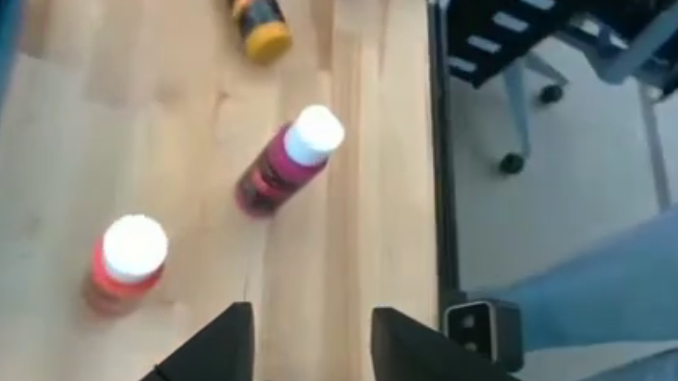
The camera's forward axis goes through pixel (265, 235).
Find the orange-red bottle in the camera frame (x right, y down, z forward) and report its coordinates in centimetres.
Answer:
(-5.1, 0.9, 19.8)
